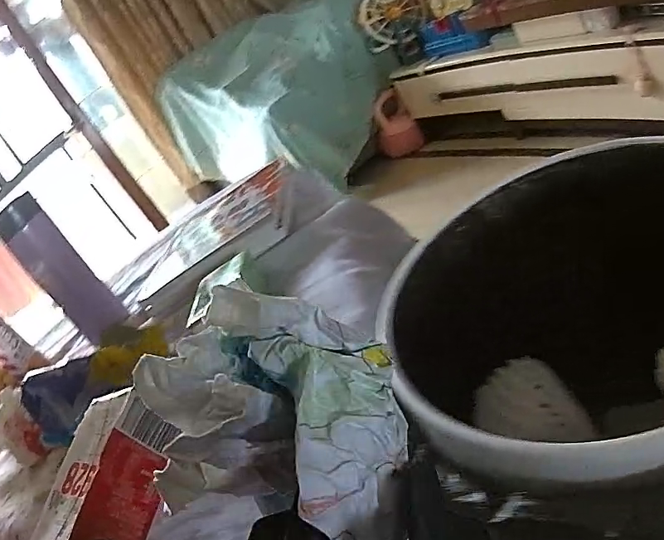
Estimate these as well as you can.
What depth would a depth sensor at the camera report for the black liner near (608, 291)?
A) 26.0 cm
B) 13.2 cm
A
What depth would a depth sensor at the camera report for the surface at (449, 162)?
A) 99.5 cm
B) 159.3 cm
B
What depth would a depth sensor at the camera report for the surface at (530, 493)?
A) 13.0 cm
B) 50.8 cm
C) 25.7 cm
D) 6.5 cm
A
